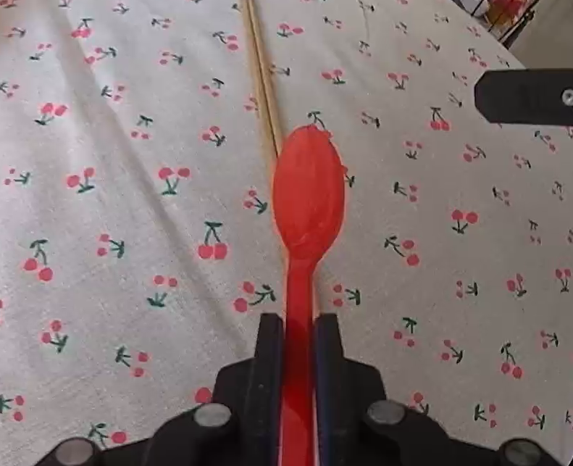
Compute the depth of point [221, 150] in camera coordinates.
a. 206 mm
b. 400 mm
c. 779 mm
a
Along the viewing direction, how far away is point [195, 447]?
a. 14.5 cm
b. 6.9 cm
b
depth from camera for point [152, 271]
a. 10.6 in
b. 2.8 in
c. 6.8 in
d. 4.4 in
c
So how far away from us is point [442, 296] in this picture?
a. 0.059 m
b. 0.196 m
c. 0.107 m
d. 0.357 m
b
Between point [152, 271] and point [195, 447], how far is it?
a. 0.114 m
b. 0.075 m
a
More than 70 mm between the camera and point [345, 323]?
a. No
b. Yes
b
